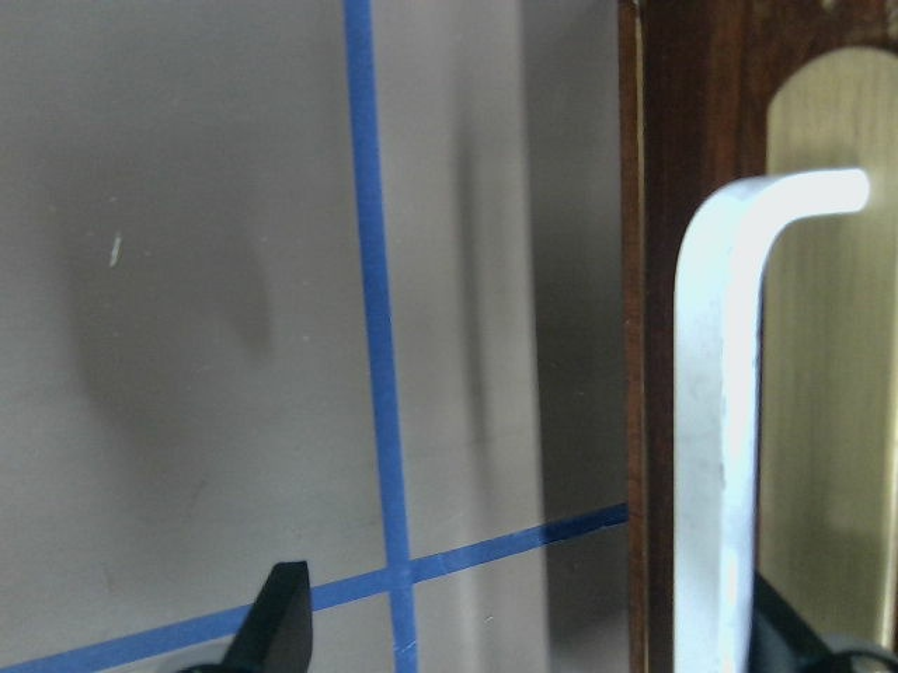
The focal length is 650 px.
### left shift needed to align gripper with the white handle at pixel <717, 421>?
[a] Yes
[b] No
[b] No

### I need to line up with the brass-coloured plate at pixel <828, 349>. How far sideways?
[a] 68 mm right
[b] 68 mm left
[a] 68 mm right

